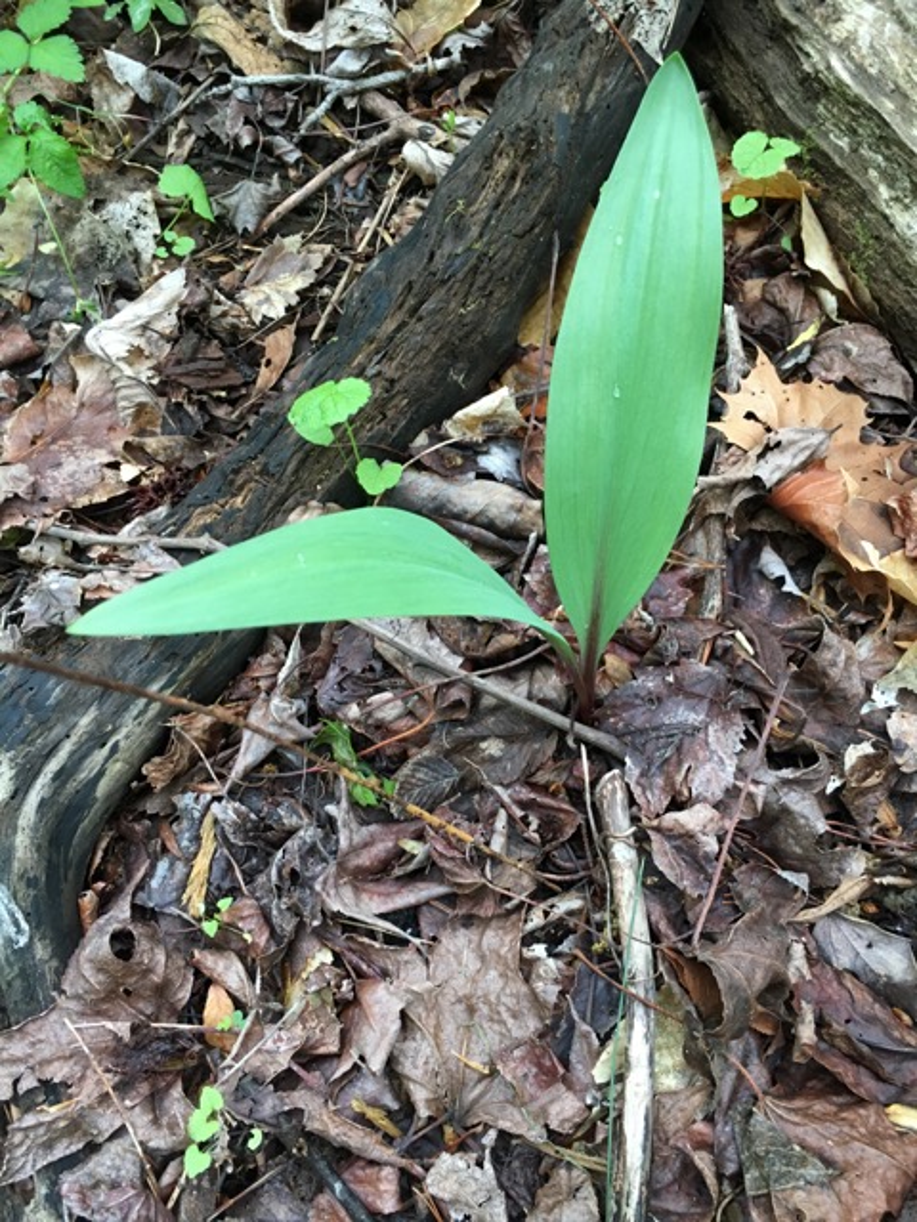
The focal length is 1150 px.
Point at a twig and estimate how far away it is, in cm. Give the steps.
Pixel: (499, 694)
Edges: (352, 621), (625, 755)
Apparent size = sqrt((625 - 352)^2 + (755 - 621)^2) = 304 px
Actual size ≈ 10.8 cm
Depth = focal length * actual size / apparent size = 1150 * 10.8 / 304 = 40.9 cm
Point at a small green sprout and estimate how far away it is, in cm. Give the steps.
Pixel: (585, 440)
Edges: (81, 634), (717, 262)
Apparent size = sqrt((717 - 81)^2 + (634 - 262)^2) = 737 px
Actual size ≈ 21.5 cm
Depth = focal length * actual size / apparent size = 1150 * 21.5 / 737 = 33.5 cm
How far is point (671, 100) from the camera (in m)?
0.33
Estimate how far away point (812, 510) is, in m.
0.43
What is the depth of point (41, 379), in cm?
54.5
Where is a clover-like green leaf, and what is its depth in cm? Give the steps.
Pixel: (327, 407)
Edges: (295, 428), (367, 382)
Apparent size = sqrt((367 - 295)^2 + (428 - 382)^2) = 85 px
Actual size ≈ 3.2 cm
Depth = focal length * actual size / apparent size = 1150 * 3.2 / 85 = 43.3 cm
